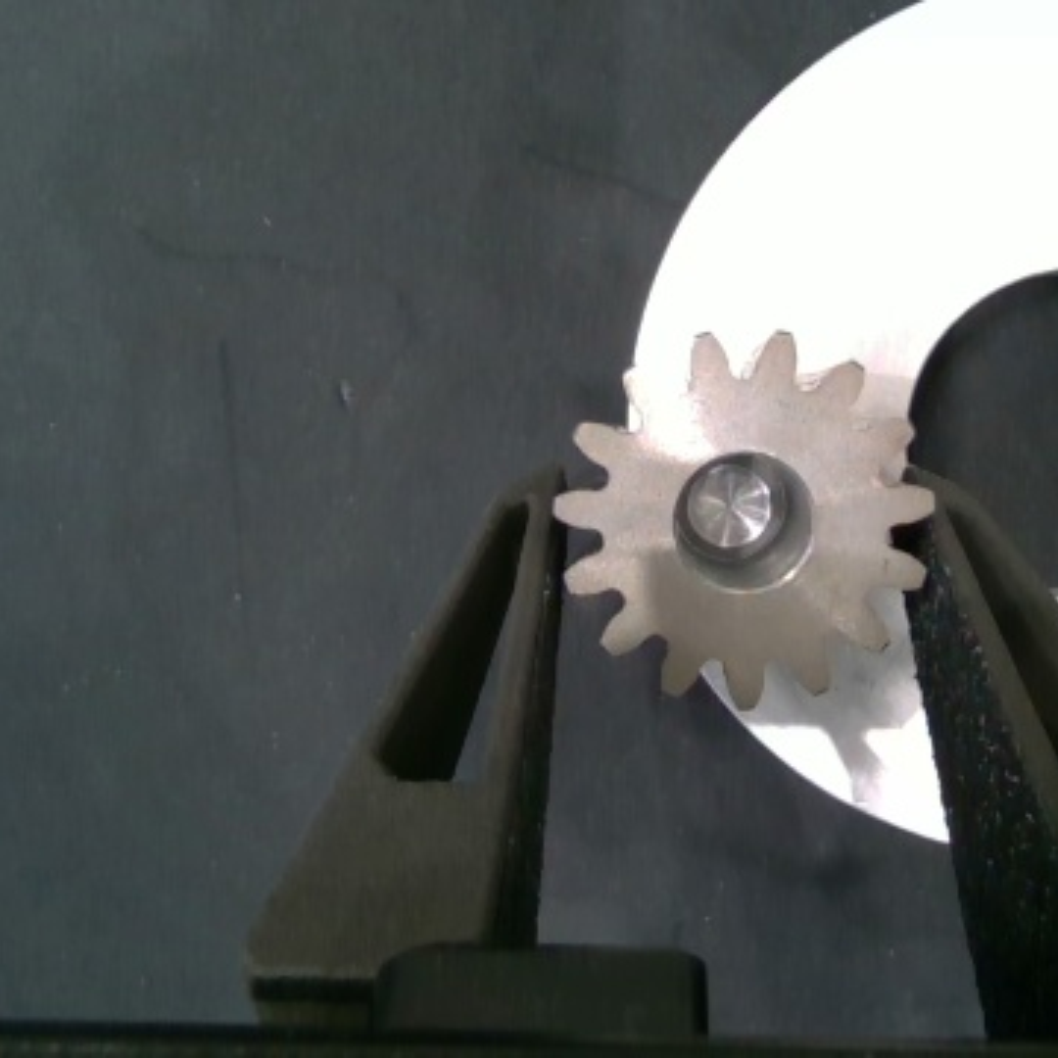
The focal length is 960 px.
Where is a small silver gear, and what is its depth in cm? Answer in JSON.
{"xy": [745, 512], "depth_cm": 11.6}
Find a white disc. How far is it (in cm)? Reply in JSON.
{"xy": [900, 192], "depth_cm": 14.9}
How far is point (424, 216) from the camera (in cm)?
15.8
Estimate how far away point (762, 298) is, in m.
0.152
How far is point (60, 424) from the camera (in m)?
0.165
